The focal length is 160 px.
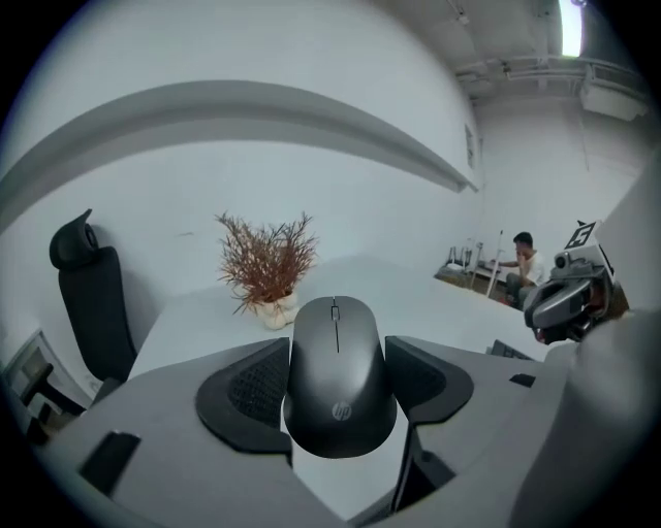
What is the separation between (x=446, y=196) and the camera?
1441 millimetres

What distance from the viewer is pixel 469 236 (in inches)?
81.12

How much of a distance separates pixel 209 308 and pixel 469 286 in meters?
2.41

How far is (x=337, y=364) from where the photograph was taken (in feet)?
0.25

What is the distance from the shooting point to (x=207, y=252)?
513 millimetres

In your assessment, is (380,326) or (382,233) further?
(382,233)

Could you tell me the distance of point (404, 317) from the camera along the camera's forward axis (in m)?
0.39

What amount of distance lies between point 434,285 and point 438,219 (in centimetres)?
125.8

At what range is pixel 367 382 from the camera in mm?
73

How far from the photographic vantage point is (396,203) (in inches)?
39.70

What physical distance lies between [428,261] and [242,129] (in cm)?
179.7

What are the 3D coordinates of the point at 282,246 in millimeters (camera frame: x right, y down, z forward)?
(-103, -34, 302)

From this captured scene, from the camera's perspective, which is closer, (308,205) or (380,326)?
(380,326)

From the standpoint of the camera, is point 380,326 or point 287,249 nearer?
point 287,249

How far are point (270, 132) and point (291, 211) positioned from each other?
0.36 metres

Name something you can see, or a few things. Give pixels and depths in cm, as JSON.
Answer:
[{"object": "mouse", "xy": [340, 376], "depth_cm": 7.3}]

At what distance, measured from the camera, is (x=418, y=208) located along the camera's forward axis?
117.9 cm

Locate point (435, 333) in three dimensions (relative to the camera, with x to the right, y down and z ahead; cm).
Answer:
(24.4, 16.9, 31.9)
